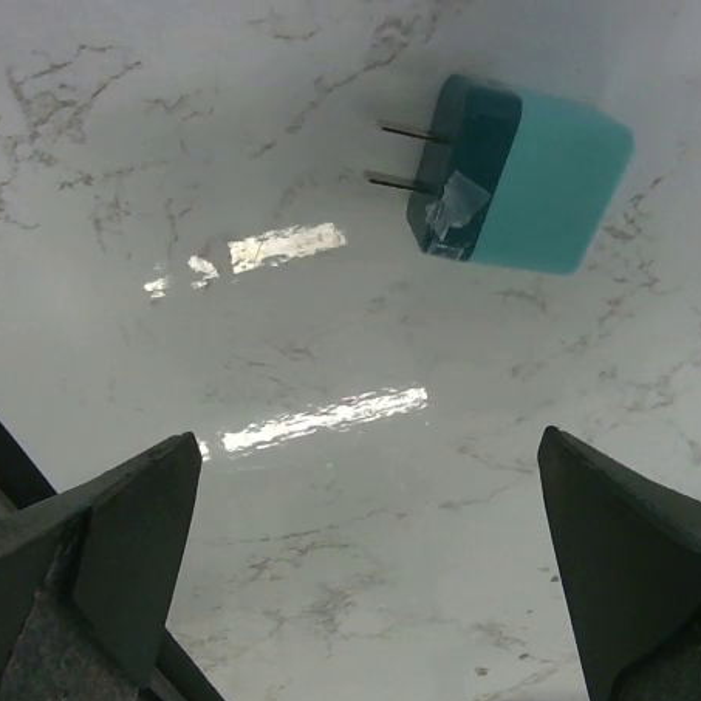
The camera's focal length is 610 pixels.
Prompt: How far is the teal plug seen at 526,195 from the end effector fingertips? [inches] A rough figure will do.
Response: 3

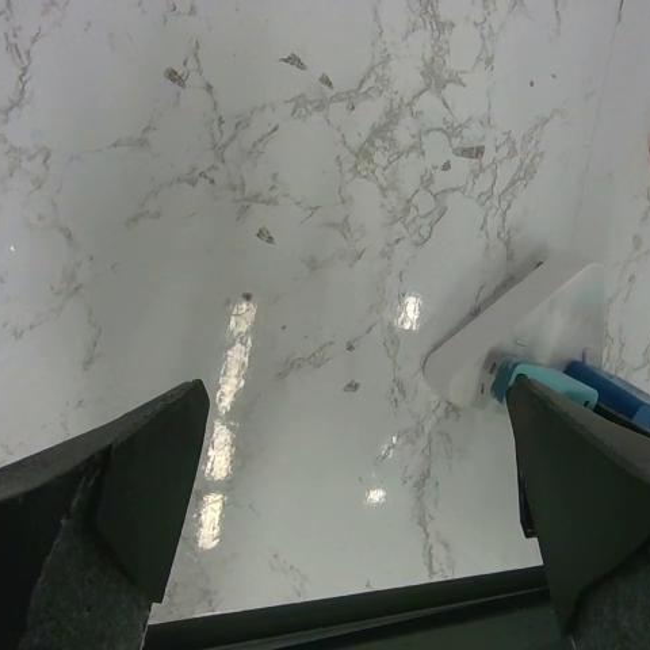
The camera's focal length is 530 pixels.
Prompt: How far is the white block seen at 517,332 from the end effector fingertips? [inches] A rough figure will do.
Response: 8

